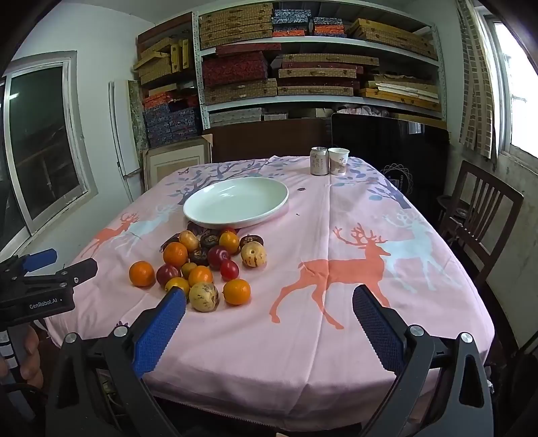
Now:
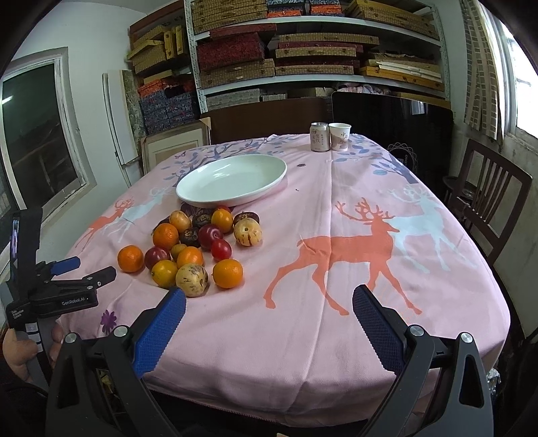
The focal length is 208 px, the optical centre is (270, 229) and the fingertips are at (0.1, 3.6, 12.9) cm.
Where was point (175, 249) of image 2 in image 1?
[185, 268]
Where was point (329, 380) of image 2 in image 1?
[327, 382]
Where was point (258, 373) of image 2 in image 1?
[266, 377]
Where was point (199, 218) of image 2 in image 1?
[207, 239]
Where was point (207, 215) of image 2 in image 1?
[215, 236]
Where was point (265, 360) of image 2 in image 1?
[271, 366]
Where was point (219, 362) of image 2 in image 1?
[230, 368]
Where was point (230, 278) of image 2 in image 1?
[239, 296]
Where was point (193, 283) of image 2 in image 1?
[206, 299]
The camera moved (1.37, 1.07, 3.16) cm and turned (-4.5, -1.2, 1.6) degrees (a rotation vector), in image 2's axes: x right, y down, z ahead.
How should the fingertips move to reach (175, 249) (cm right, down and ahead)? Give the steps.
Match in image 1: (185, 268)
Lens distortion: too large to triangulate
Depth: about 28.1 cm
Right of the camera: about -14.0 cm
Down from the camera: about 3.0 cm
From the fingertips = (right, down, depth) - fingertips = (-14.0, 3.0, 28.1) - (0.1, 3.6, 12.9) = (-14.1, -0.6, 15.2) cm
Between the fingers? no
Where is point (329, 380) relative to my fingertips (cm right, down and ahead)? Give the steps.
Match in image 1: (327, 382)
Lens distortion: too large to triangulate
Depth: about 13.2 cm
Right of the camera: about 4.8 cm
Down from the camera: about 12.3 cm
From the fingertips = (right, down, depth) - fingertips = (4.8, 12.3, 13.2) - (0.1, 3.6, 12.9) = (4.7, 8.7, 0.3) cm
Between the fingers? no
